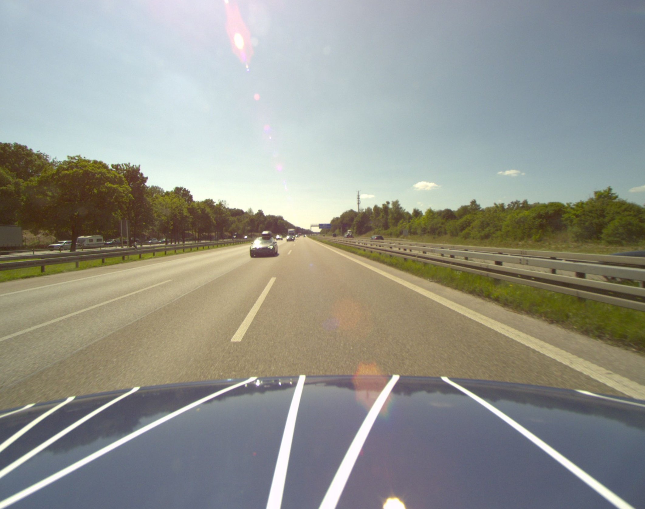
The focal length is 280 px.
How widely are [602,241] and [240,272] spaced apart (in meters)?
38.1

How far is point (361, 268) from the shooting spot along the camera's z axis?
42.5 feet

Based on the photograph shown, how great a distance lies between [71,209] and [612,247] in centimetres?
5323

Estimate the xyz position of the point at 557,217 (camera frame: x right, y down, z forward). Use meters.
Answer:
(31.02, -5.01, 39.11)

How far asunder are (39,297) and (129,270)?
6.54 meters

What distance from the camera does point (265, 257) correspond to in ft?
65.8

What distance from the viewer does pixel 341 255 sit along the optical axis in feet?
68.9

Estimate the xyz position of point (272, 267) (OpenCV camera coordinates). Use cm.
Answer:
(-256, 66, 1379)

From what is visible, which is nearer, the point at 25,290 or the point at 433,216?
the point at 25,290

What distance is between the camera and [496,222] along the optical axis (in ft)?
161

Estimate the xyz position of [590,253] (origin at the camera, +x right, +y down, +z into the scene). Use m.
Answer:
(22.81, -0.16, 25.63)

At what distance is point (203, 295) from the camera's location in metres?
7.77

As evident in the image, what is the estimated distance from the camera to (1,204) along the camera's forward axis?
37.7m

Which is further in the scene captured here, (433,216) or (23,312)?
(433,216)

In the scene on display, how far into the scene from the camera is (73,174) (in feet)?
79.8

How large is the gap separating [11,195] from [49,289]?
4900 cm

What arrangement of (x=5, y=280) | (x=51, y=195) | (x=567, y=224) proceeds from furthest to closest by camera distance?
(x=567, y=224)
(x=51, y=195)
(x=5, y=280)

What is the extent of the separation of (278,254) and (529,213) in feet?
129

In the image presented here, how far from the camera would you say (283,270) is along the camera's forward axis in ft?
41.8

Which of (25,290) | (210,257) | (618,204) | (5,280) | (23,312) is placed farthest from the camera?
(618,204)

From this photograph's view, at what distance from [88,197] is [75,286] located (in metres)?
25.5

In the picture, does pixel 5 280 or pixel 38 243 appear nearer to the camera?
pixel 5 280

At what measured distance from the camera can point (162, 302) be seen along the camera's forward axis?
22.7 feet
